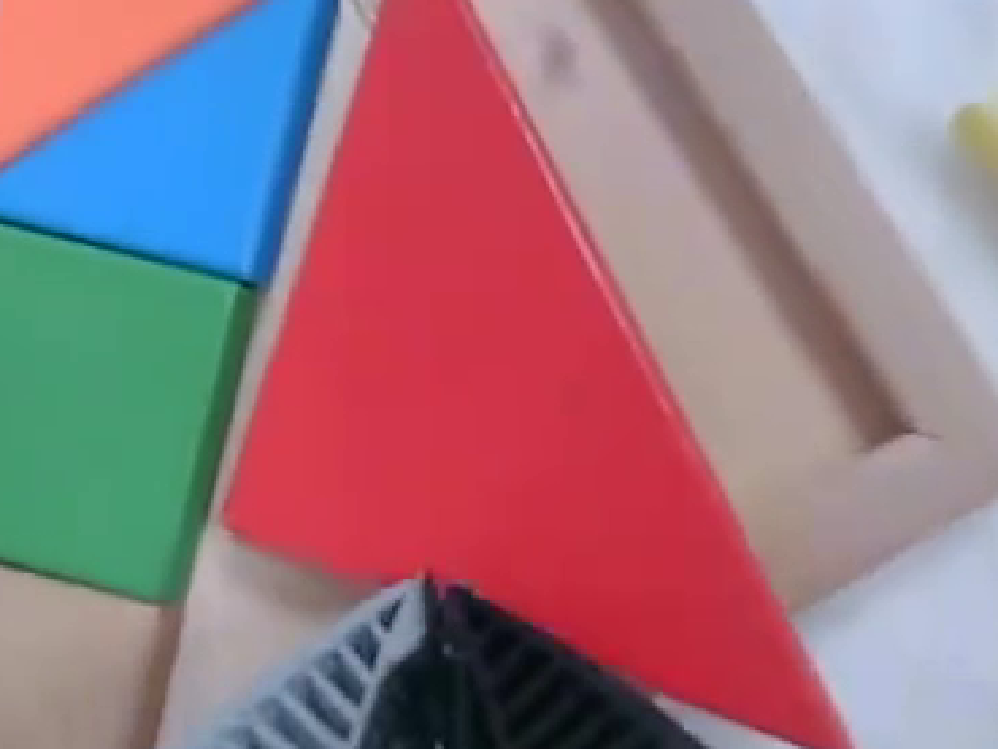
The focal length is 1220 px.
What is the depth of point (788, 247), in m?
0.134
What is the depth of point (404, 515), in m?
0.135
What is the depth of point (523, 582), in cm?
13.2
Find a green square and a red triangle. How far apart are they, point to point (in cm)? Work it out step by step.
Green square: pixel (55, 393), depth: about 13.8 cm
Red triangle: pixel (461, 379), depth: about 13.4 cm
Gap across the image: about 4.6 cm
Depth gap = 13.8 - 13.4 = 0.4 cm
Straight-line distance = sqrt(gap across the image^2 + depth gap^2) = sqrt(4.6^2 + 0.4^2) = 4.6 cm
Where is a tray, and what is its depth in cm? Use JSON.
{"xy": [945, 466], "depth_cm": 13.1}
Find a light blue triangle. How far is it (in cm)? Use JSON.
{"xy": [174, 150], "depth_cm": 13.8}
